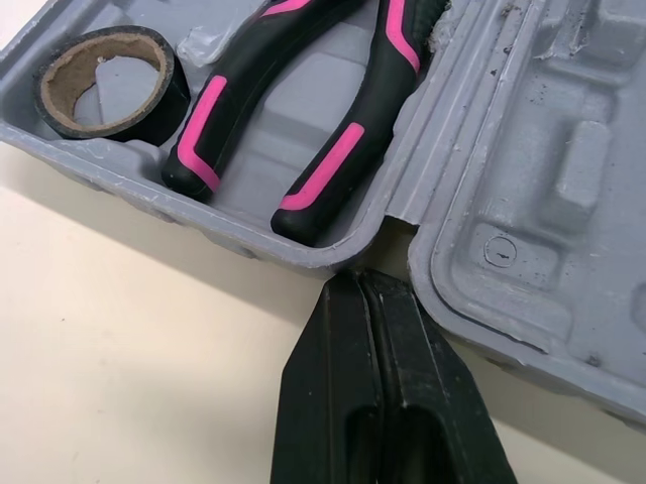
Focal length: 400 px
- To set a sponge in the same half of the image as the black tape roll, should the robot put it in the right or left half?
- left
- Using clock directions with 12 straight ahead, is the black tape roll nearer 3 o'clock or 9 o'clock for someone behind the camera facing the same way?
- 9 o'clock
